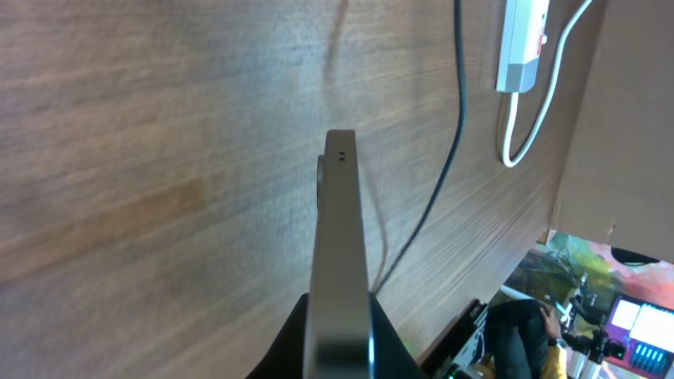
i need the depth for point (205, 337)
(Unit: centimetres) Answer in a sentence.
As far as I can tell, point (205, 337) is 18.8 centimetres from the camera.
Measure the straight-line distance from point (562, 260) to point (269, 88). (Unit: centimetres) Answer in a sentence.
From point (562, 260) to point (269, 88) it is 233.9 centimetres.
Depth to point (32, 79), please. (Unit: centimetres) Answer in a sentence.
Point (32, 79) is at a depth of 11.0 centimetres.
Is point (562, 260) less than 100 centimetres away from where the picture was taken? Reply YES or NO.
NO
Check whether point (269, 88) lies at a greater depth than point (455, 66). Reply YES or NO.
NO
